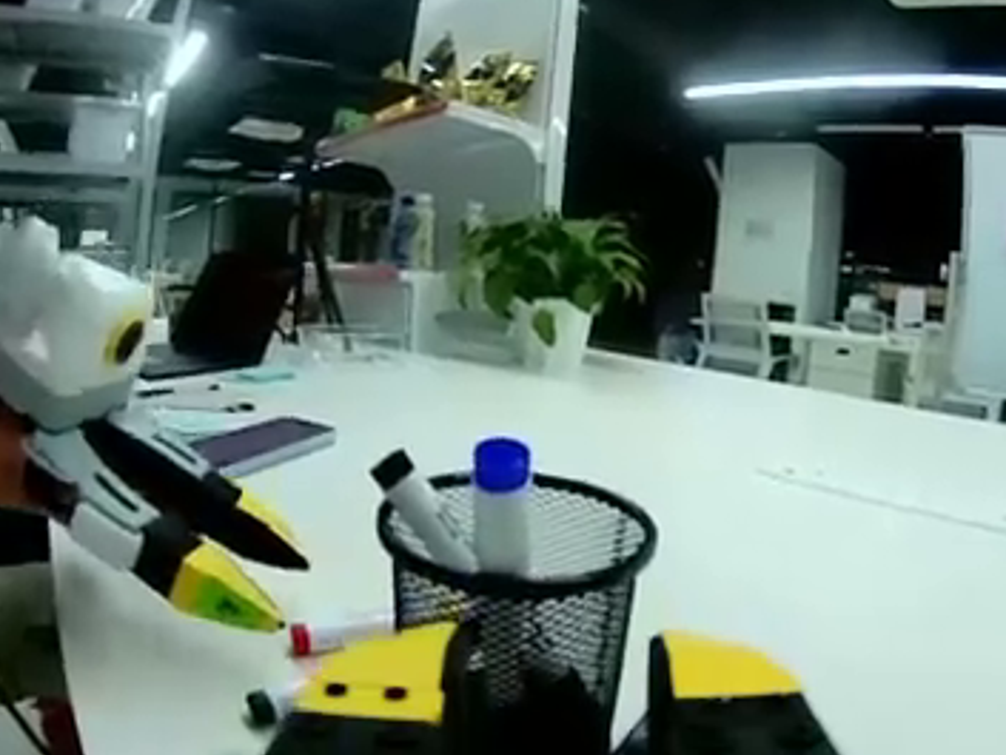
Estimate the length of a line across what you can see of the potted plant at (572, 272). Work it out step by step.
Actual span ≈ 31.0 cm
Edge pixels: (498, 315), (632, 238)
Span in pixels = √((632 - 498)² + (315 - 238)²) = 155 px
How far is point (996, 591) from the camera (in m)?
0.31
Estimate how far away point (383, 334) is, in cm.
126.3
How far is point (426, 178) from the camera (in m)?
1.72
